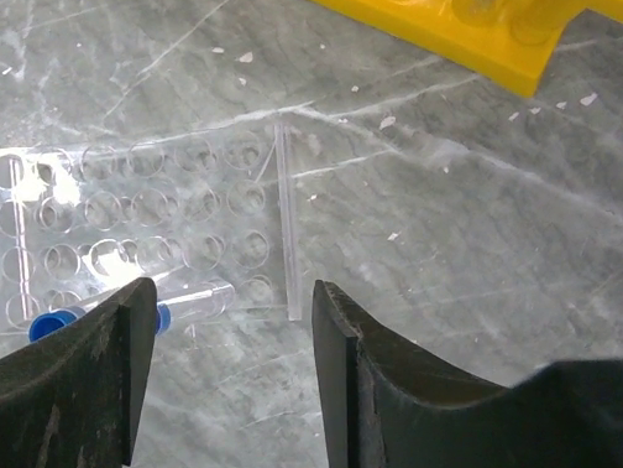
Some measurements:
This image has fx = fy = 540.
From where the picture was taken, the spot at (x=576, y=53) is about 233 mm away.
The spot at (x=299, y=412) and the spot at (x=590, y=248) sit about 143 mm from each other.
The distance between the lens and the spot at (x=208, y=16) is 232 mm.
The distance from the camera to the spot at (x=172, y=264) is 237 mm.
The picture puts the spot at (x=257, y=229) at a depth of 237 mm.
